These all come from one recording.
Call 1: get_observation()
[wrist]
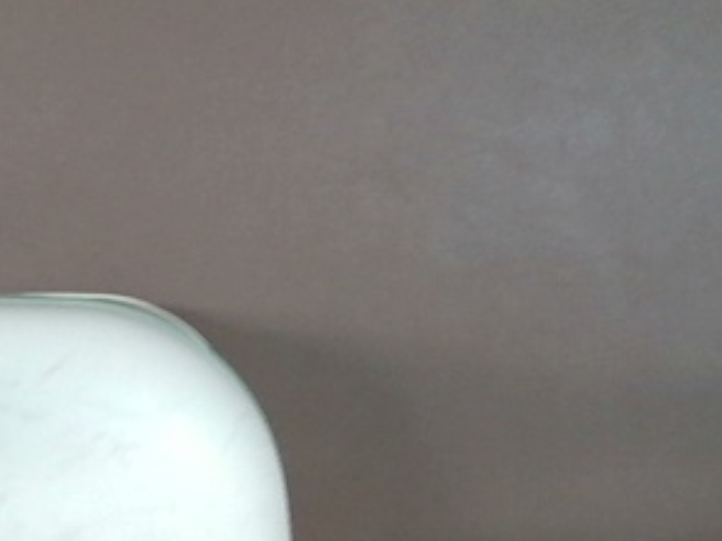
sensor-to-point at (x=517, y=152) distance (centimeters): 41.9
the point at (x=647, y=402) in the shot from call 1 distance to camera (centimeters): 43.2
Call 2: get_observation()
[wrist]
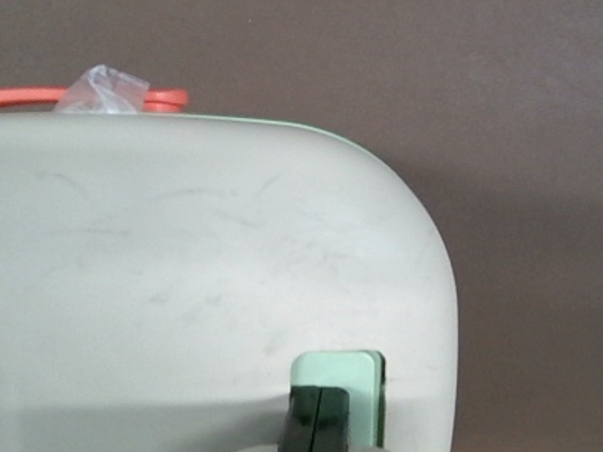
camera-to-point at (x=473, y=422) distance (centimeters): 35.2
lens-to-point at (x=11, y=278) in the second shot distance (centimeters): 14.6
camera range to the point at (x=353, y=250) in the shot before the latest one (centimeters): 40.5
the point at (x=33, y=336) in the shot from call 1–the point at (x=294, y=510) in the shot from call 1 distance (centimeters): 21.1
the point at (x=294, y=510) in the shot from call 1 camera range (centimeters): 40.0
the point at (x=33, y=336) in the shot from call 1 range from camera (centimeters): 21.4
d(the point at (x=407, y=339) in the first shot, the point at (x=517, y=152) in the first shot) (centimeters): 9.1
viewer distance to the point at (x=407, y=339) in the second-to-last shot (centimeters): 41.0
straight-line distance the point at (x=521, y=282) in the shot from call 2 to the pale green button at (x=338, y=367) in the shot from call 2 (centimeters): 22.4
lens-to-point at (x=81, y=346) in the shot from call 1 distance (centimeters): 21.6
